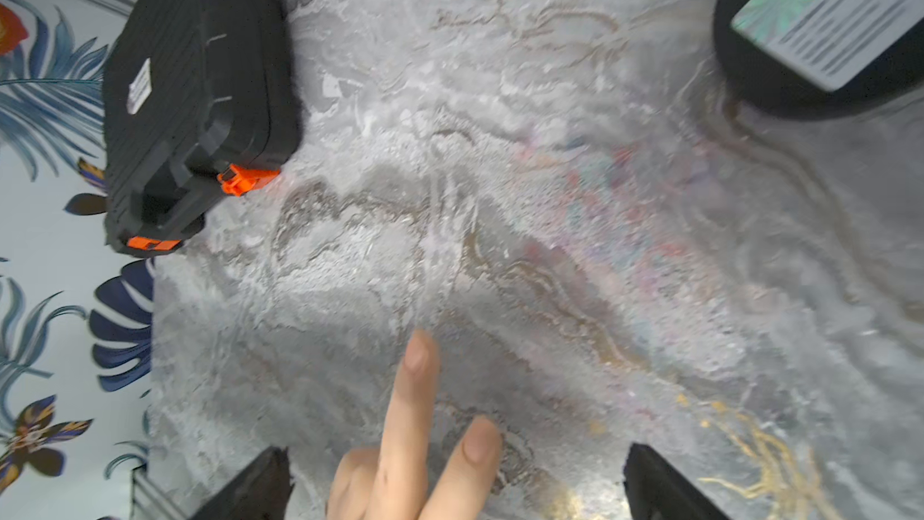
To back away from the shut black tool case seen at [196, 79], should the gripper move toward the left or right side of the image?
A. right
B. left
A
A crop window starts centred on the image; to move it farther from the shut black tool case seen at [196, 79], should it slide left or right?
A. left
B. right
B
